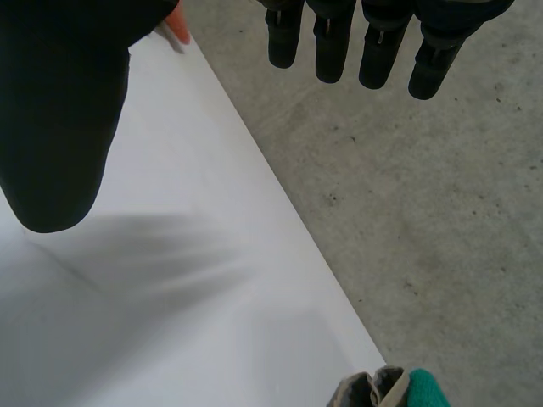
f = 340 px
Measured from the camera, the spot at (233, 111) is 69.6 cm away.
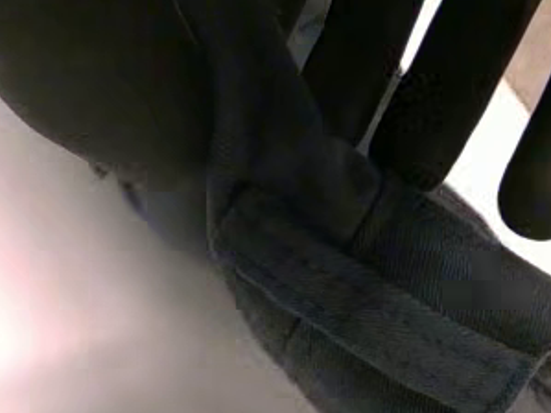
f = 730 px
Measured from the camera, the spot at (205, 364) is 32.9 cm away.
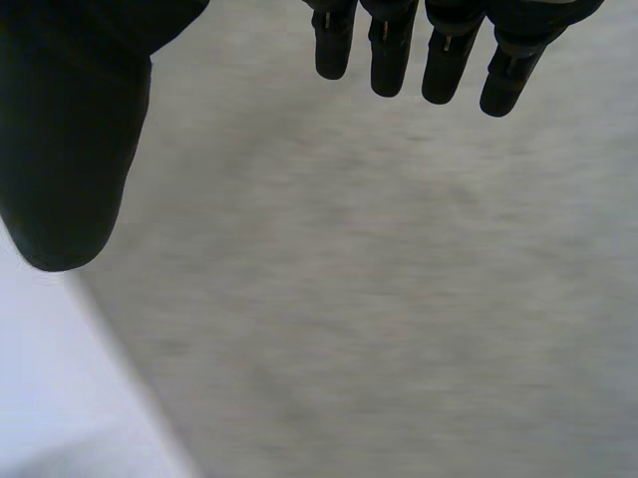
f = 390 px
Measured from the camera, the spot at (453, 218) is 60.1 cm away.
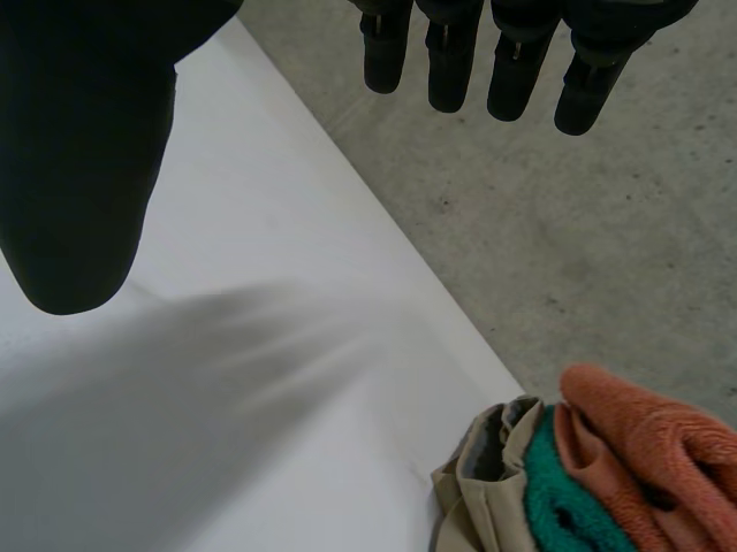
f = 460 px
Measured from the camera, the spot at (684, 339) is 56.4 cm away.
